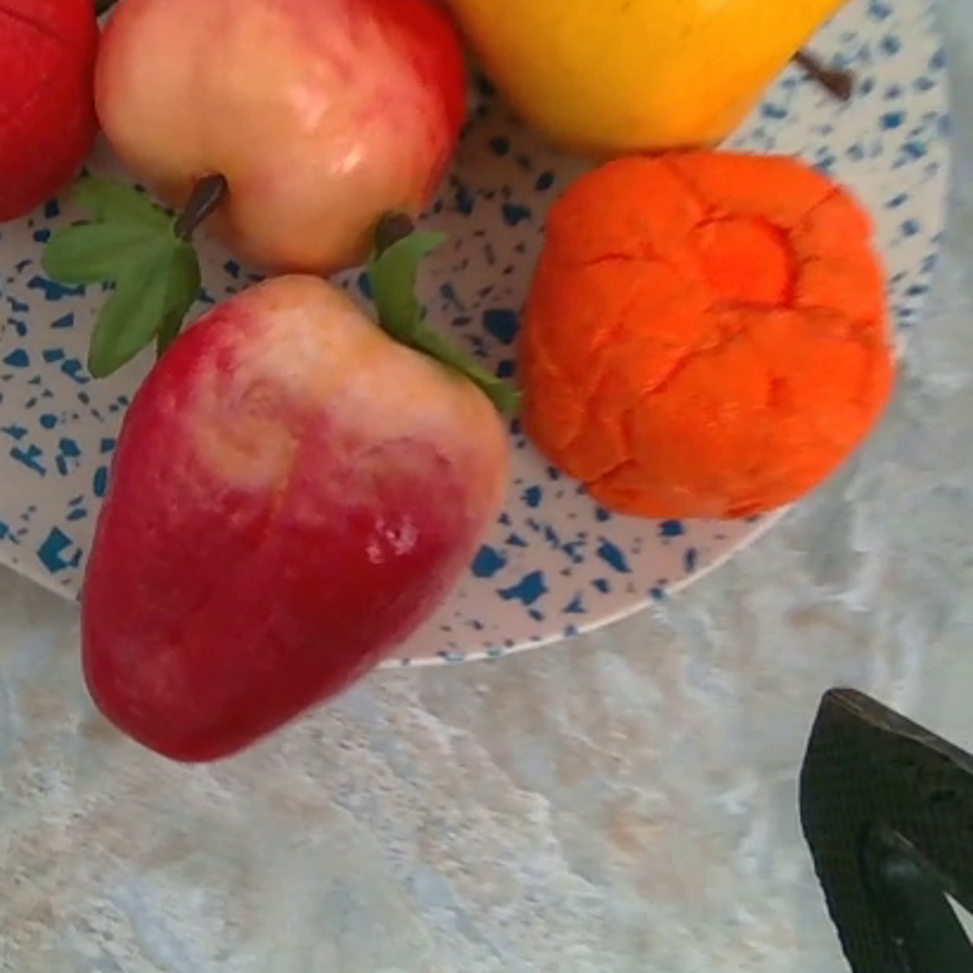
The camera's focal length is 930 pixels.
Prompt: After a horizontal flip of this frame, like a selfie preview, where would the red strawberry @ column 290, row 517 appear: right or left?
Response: Right.

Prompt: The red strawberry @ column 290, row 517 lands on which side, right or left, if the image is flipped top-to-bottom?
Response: Left.

